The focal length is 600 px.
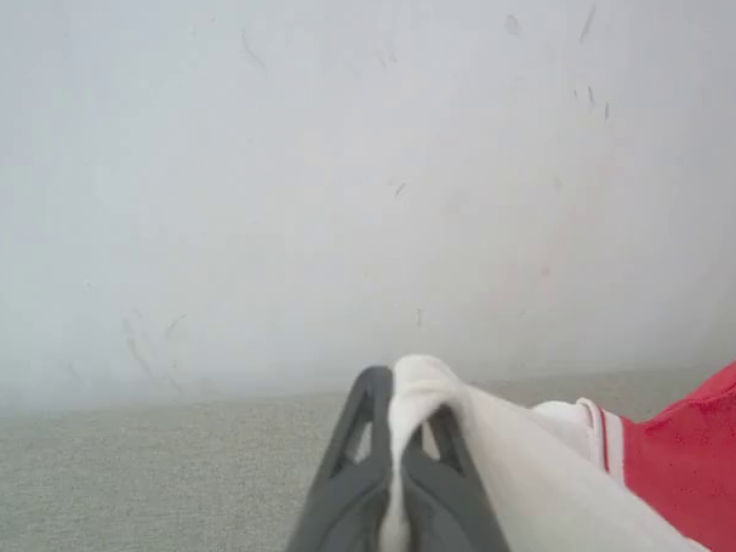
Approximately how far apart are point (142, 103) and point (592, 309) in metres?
0.458

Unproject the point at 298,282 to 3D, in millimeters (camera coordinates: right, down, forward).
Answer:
(-62, 6, 552)

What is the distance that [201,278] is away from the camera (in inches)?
21.19

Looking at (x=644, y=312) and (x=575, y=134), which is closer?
(x=575, y=134)

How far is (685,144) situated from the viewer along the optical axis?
54.0 centimetres

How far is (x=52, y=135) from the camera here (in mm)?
468

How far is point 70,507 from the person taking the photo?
34.6 cm

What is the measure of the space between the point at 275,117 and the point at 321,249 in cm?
12.0

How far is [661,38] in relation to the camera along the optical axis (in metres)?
0.493

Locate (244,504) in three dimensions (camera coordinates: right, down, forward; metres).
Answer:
(-0.070, 0.130, 0.345)

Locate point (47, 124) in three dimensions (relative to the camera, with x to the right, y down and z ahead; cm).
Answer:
(-23.6, -11.2, 46.4)

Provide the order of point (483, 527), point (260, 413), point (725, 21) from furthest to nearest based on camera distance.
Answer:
point (725, 21), point (260, 413), point (483, 527)

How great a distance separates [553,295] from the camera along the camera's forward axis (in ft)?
1.960

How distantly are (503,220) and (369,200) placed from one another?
127 mm

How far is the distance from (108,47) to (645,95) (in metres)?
0.434

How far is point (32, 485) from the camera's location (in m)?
0.366

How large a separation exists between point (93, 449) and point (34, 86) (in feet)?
0.858

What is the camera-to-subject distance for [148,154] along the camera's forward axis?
0.483 m

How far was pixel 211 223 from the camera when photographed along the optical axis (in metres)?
0.517

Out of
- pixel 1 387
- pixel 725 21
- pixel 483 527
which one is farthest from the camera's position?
pixel 1 387

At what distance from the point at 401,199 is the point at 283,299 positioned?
0.465 feet

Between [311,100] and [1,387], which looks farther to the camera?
[1,387]

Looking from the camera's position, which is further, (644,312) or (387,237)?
(644,312)
